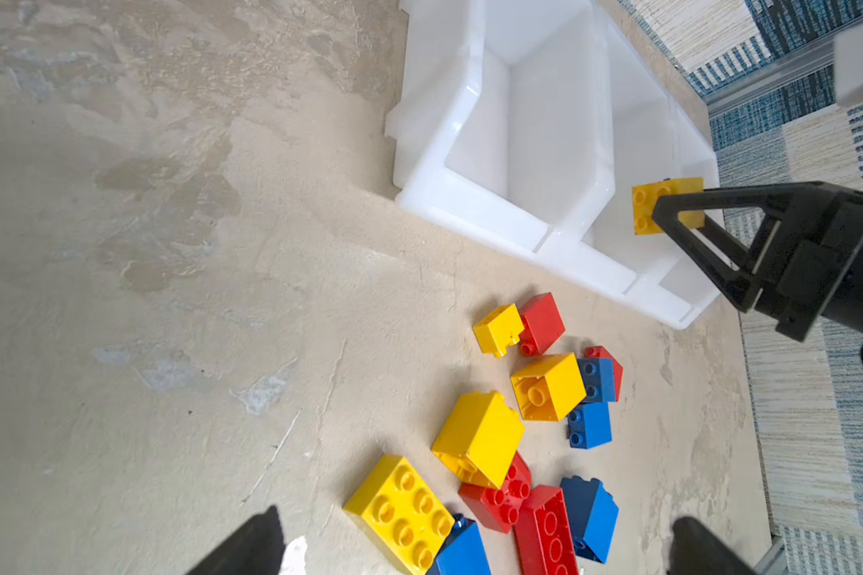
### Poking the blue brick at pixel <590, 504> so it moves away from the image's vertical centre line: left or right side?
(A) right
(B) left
B

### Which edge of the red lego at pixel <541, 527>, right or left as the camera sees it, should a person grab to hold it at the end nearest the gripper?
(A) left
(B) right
A

